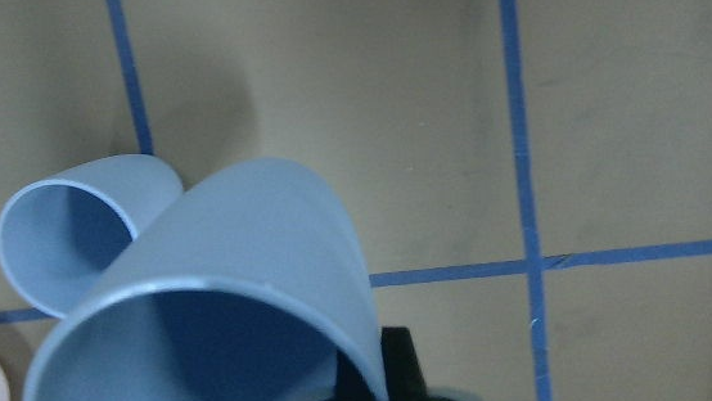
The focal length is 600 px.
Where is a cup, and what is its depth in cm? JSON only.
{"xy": [67, 225], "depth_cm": 35.5}
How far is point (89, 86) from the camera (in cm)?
39.4
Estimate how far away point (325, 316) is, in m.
0.127
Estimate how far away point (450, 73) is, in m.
0.371
